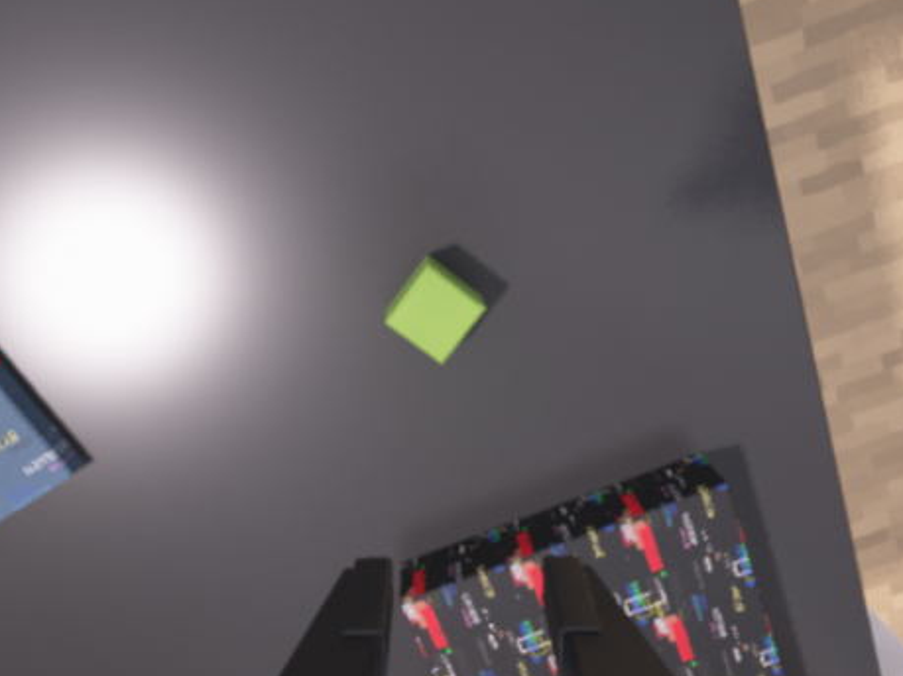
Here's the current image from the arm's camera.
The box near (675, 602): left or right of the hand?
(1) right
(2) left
(1)
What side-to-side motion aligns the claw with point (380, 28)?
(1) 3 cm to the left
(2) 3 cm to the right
(1)
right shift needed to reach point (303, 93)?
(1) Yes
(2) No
(2)
